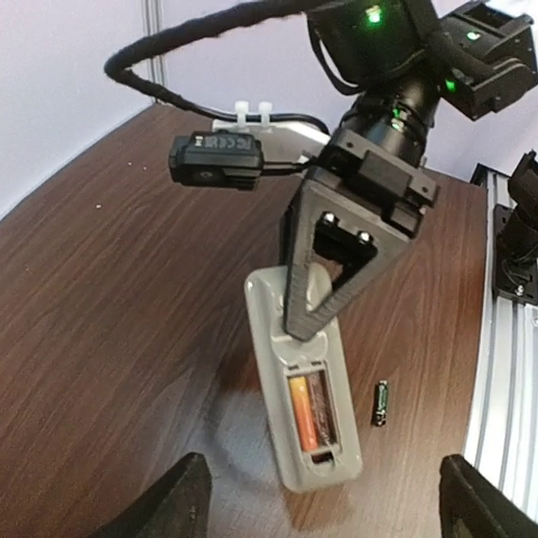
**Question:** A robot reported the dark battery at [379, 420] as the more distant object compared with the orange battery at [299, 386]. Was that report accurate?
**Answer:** yes

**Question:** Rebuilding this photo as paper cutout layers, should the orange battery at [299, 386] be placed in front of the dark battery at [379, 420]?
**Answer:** yes

